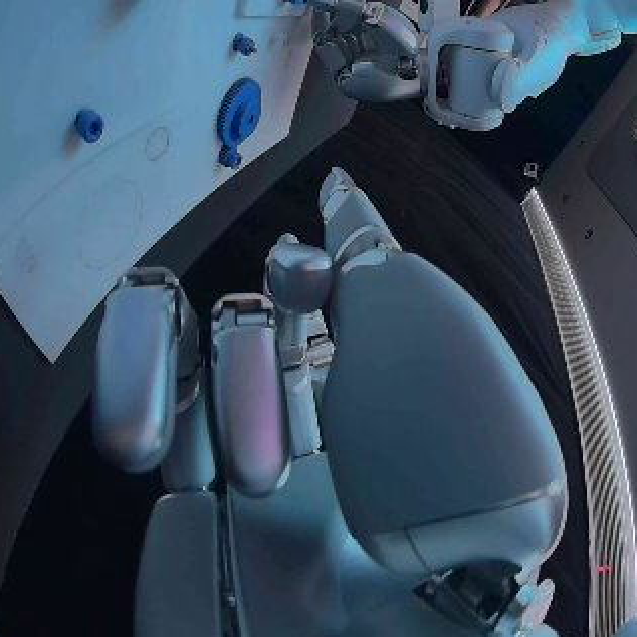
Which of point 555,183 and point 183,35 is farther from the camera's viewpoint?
point 555,183

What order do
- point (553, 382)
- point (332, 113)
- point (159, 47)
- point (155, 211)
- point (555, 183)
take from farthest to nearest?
point (555, 183)
point (553, 382)
point (332, 113)
point (155, 211)
point (159, 47)

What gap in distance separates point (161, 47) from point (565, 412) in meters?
2.01

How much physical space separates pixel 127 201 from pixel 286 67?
9.03 inches

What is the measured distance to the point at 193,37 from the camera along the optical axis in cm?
14.5

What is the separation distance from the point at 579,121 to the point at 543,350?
2.62 metres

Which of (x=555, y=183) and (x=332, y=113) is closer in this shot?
(x=332, y=113)

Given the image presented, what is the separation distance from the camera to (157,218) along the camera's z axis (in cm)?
22.8

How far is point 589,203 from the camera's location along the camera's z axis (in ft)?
5.46

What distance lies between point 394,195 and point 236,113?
1232mm

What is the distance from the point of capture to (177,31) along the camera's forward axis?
0.13 m

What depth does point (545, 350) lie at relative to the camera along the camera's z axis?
136.1 centimetres

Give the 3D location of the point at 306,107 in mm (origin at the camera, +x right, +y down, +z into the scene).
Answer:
(-30, -294, 419)

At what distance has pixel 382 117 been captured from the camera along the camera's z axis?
1748 millimetres

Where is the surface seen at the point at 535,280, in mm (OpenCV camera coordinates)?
(1843, -232, 1810)

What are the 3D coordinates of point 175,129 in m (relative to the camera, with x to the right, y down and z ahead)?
(-0.123, -0.120, 0.188)

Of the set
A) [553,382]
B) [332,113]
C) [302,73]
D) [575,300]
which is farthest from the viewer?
[575,300]

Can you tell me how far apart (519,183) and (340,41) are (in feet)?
11.68

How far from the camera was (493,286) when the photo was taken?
1.37 meters

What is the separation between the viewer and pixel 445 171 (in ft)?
5.98

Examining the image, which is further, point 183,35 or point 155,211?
point 155,211

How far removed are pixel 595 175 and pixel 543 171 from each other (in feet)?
2.65

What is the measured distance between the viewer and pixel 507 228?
2.00m
